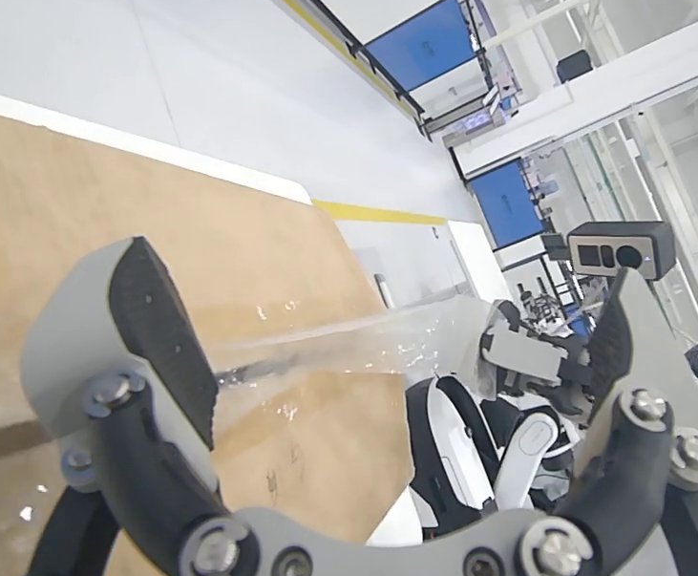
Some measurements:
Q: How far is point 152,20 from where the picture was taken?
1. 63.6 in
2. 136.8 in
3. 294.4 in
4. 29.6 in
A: 1. 63.6 in
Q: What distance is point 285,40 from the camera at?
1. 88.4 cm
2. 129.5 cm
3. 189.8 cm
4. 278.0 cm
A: 4. 278.0 cm
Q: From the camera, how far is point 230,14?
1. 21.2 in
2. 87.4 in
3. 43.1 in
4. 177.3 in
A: 2. 87.4 in
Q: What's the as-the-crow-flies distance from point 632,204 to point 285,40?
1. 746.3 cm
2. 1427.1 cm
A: 1. 746.3 cm
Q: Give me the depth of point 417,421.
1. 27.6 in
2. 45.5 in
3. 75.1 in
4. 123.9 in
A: 3. 75.1 in
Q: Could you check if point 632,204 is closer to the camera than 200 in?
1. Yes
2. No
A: 2. No
